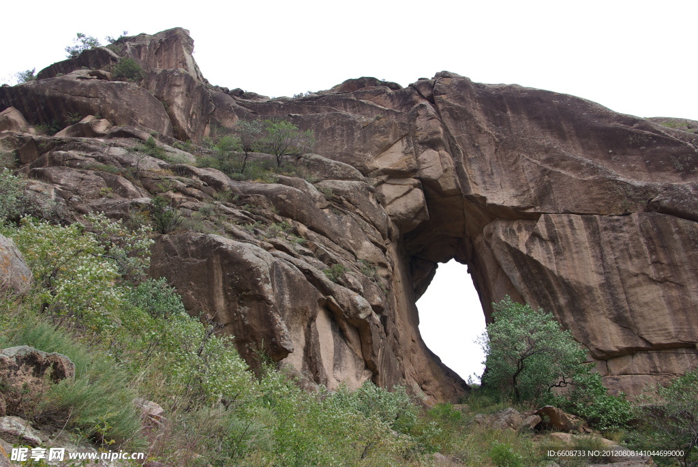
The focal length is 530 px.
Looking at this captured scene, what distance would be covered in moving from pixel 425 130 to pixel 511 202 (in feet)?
15.8

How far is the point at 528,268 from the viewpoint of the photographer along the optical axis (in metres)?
18.9

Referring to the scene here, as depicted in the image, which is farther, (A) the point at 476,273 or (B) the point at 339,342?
(A) the point at 476,273

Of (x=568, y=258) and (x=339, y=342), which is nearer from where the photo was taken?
(x=339, y=342)

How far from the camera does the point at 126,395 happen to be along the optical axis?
18.0ft

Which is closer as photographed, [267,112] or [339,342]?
[339,342]

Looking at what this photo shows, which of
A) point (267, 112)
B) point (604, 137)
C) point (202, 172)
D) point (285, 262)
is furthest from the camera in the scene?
point (267, 112)

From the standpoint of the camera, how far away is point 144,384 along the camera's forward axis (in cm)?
671

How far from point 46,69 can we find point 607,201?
25.0 meters

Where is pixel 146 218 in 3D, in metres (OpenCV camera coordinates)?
(-4.88, -0.36, 12.66)

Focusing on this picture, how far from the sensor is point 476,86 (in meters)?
22.8

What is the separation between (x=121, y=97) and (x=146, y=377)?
1695 cm

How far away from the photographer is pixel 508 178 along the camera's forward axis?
20500 mm

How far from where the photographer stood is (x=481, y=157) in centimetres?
2116

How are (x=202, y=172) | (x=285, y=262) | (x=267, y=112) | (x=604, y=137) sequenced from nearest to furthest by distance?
(x=285, y=262) < (x=202, y=172) < (x=604, y=137) < (x=267, y=112)

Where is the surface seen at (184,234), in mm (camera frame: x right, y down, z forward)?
(-3771, 31, 12062)

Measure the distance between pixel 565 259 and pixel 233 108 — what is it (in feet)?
51.7

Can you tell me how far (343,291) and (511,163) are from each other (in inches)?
418

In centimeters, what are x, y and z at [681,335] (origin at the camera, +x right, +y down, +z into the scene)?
(1034, 316, 1639)

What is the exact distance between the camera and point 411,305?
70.8ft

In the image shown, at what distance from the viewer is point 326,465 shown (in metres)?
6.31

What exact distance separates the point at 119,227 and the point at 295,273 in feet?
12.9

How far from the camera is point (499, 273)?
66.5 feet
